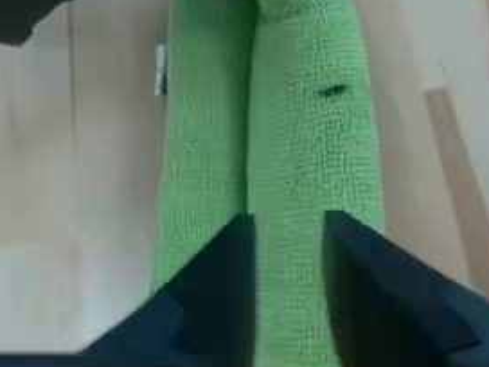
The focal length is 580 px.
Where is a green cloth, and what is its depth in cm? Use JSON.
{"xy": [272, 134], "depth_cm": 19.1}
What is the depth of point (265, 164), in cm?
19.1
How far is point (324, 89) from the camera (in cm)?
18.6
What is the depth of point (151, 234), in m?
0.223
